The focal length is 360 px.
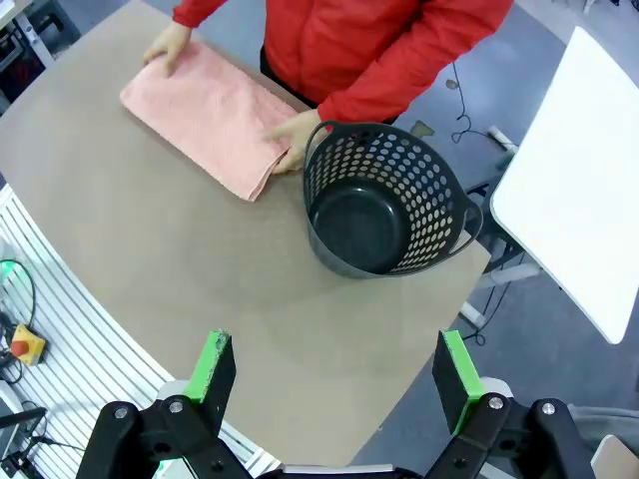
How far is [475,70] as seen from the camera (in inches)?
80.02

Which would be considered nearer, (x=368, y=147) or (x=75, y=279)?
(x=368, y=147)

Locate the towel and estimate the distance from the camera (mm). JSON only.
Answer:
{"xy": [205, 114], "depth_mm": 682}

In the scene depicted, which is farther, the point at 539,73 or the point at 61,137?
the point at 539,73

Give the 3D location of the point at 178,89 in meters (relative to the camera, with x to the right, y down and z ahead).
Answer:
(-0.304, -0.335, 0.679)

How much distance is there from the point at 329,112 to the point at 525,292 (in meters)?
1.65

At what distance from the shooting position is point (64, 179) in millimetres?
650

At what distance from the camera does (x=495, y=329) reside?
1.67 m

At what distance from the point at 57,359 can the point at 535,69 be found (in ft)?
10.26

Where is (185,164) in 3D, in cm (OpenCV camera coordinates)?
(-27.9, -16.9, 69.4)

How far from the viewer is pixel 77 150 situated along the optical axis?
66.8 cm

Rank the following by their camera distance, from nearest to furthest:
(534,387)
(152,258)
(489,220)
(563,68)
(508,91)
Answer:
(152,258), (563,68), (489,220), (534,387), (508,91)

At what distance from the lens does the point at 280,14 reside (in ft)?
1.98

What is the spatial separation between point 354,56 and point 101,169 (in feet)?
1.87

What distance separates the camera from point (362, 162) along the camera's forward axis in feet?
2.10

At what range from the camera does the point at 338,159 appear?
23.84 inches

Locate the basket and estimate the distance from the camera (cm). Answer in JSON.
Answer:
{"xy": [384, 200], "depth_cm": 72.1}

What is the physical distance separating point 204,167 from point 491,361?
162.6cm

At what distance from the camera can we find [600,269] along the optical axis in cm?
78.9
